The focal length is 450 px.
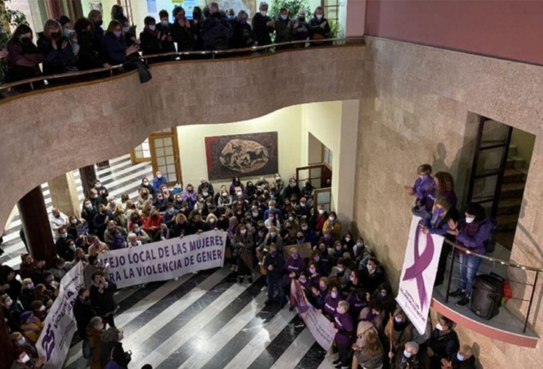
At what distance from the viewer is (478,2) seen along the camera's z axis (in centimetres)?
723

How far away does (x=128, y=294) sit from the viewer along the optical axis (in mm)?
11664

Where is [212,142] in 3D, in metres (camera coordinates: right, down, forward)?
(-2.10, -1.52, 16.11)

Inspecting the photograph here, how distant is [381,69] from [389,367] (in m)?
6.59

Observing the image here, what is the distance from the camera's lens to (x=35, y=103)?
7.67m

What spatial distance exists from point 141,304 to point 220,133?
6.91 m

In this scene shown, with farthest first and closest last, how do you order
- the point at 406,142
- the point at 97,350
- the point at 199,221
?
the point at 199,221 → the point at 406,142 → the point at 97,350

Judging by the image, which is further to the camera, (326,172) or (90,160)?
(326,172)

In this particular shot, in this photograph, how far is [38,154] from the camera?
26.0 ft

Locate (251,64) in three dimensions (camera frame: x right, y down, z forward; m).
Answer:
(-0.47, -2.78, 10.36)

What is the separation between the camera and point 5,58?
7.41 m

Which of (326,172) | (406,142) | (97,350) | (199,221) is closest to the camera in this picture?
(97,350)

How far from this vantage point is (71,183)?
1525 centimetres

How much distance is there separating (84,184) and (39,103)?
32.8ft

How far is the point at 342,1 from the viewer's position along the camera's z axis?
11.5 m

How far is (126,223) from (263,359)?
19.2 feet

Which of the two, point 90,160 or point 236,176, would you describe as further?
point 236,176

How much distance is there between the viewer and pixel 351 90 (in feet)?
38.0

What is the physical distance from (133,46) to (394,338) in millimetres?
7700

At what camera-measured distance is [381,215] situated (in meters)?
11.2

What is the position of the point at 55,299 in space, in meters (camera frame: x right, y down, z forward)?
(-4.45, 2.36, 9.24)

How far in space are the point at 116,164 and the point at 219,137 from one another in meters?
7.93

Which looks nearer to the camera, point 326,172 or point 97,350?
point 97,350
